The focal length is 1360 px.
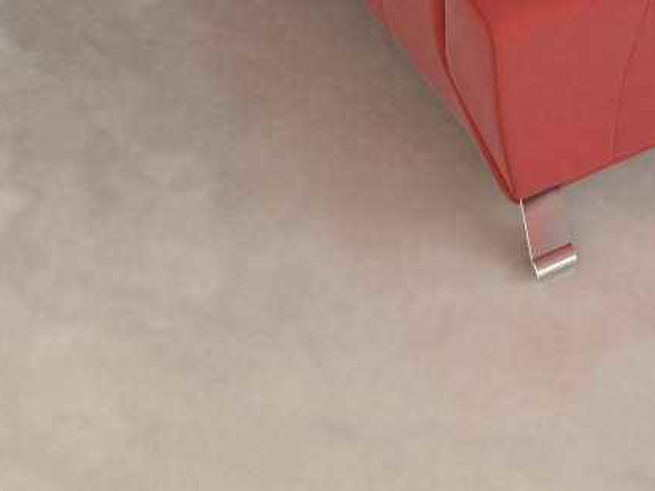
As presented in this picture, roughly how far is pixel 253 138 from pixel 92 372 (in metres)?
0.73

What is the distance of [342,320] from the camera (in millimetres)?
2858

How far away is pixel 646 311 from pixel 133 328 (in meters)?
1.08

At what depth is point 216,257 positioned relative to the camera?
2.99 meters

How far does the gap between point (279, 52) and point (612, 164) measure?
36.2 inches

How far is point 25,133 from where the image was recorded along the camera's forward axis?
3.28 m

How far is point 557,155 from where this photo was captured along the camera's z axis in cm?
281

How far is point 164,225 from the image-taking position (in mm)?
3064

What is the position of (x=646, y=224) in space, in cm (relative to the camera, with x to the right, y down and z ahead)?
(70, -5, 297)

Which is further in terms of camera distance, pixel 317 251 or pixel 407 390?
pixel 317 251

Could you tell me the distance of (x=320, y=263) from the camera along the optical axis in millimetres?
2963

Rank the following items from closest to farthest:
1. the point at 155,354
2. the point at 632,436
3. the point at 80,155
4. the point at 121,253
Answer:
the point at 632,436 → the point at 155,354 → the point at 121,253 → the point at 80,155

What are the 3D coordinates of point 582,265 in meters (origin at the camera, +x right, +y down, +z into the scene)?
(0.55, 0.04, 2.91)

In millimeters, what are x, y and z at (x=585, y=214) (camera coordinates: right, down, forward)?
(570, -67, 3001)

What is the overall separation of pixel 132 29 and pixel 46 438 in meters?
1.22

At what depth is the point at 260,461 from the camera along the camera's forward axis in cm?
265

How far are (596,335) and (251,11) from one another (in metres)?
1.30

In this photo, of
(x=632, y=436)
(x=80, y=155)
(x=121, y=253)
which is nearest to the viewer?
(x=632, y=436)

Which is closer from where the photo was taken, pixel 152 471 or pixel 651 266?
pixel 152 471

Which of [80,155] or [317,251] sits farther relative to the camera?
[80,155]

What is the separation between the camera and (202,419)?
2724 mm

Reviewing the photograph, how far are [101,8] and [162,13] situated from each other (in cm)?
17

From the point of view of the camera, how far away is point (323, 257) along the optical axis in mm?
2973
